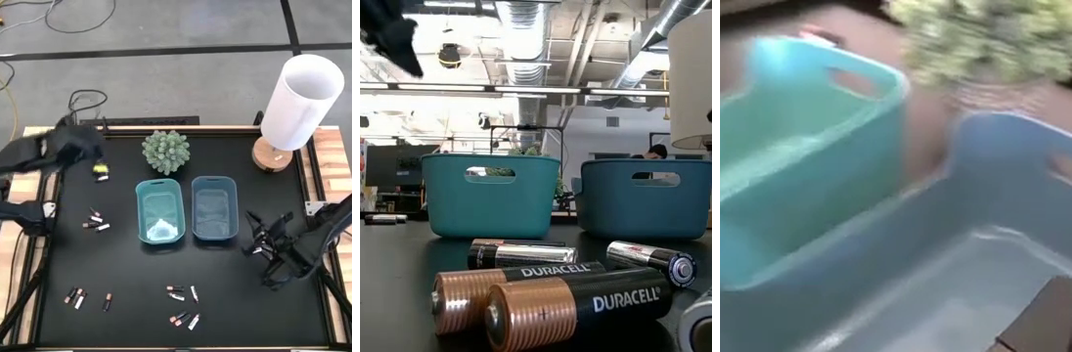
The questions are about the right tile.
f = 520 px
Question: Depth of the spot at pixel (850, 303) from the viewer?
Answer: about 27.8 centimetres

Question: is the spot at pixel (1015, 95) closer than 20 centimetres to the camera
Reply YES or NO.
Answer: NO

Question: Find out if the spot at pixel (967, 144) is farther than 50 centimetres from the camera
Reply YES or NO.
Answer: NO

